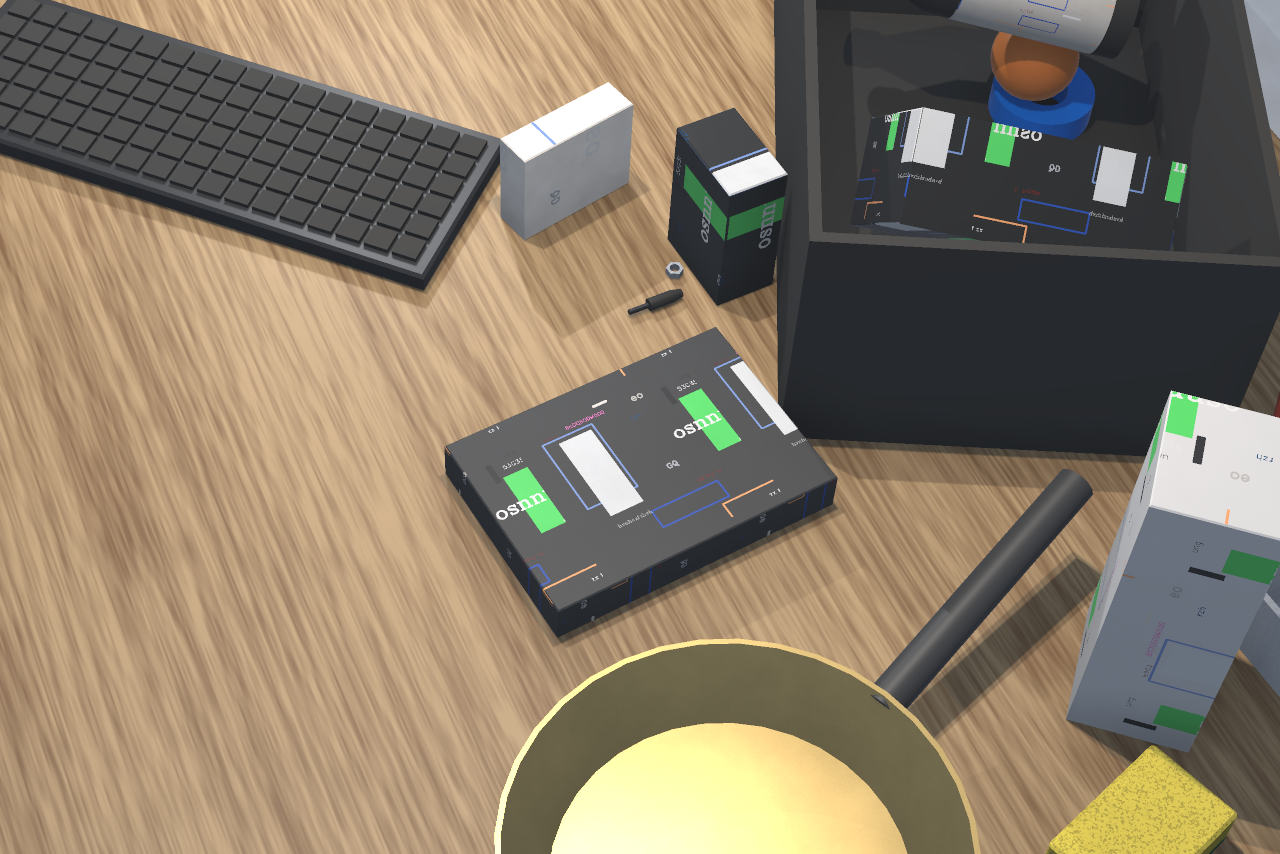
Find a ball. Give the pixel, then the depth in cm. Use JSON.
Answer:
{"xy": [1032, 67], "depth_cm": 141.7}

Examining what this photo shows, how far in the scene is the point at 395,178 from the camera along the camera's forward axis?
139.4 centimetres

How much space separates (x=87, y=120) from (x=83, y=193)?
0.05 metres

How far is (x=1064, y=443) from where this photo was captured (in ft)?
4.26

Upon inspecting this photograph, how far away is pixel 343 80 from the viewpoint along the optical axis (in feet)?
4.82

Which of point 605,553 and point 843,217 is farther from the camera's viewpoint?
point 843,217

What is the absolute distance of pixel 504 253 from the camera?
4.534 ft

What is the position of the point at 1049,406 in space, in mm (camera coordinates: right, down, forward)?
(235, -12, 1273)

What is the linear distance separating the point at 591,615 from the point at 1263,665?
369 millimetres

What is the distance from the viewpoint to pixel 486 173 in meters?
1.41

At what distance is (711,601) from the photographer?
4.036 ft

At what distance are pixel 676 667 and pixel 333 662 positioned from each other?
18.7cm

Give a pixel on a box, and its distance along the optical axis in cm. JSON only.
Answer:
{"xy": [1011, 185], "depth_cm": 122.8}

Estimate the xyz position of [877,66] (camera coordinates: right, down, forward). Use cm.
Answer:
(16.1, -24.4, 149.8)

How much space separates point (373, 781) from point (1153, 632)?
0.41 meters

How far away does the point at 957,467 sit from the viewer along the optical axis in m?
1.30

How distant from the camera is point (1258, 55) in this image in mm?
2583

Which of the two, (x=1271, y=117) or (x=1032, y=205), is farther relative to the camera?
(x=1271, y=117)

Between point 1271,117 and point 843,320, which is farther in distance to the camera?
point 1271,117
